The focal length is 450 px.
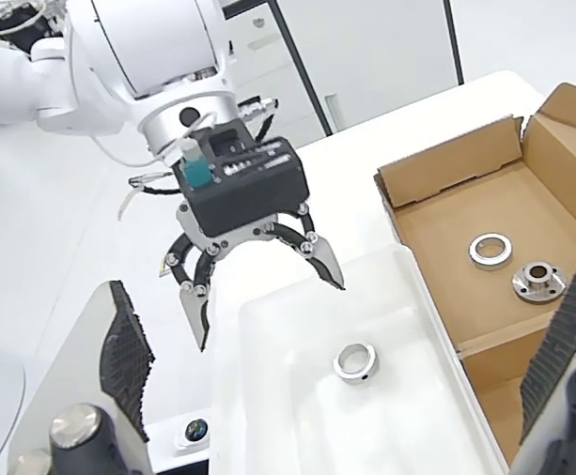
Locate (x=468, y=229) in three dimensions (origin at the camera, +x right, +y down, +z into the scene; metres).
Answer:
(0.228, -0.011, 0.565)

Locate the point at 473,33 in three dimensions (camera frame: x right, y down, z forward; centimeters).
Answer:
(101.3, -116.0, 244.4)

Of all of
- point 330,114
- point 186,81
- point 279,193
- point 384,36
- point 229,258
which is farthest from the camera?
point 330,114

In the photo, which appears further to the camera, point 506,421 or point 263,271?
point 263,271

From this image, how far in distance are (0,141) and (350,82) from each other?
4399 millimetres

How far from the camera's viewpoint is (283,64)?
1.06 metres

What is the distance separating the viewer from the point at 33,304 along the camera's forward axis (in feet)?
7.43

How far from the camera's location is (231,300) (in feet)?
2.20

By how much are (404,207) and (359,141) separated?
0.753ft

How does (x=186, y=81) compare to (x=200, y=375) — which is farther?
(x=200, y=375)

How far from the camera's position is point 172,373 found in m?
1.60

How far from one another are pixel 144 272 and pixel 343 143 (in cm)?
148.2

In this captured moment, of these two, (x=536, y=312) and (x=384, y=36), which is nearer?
(x=536, y=312)

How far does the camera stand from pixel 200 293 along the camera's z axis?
36.4 centimetres

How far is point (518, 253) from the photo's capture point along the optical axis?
50.6cm

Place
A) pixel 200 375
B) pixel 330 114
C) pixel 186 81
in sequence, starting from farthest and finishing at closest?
pixel 200 375 → pixel 330 114 → pixel 186 81

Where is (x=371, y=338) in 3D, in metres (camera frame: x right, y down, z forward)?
(0.091, 0.117, 0.516)

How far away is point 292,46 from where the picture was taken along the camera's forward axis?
1.03 m

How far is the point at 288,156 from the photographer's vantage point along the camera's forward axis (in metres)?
0.26

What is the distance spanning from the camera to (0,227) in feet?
10.05

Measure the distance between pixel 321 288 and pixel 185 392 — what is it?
1157mm

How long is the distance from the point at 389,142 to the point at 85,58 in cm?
53.5

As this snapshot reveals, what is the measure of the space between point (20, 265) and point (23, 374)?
239.0 centimetres
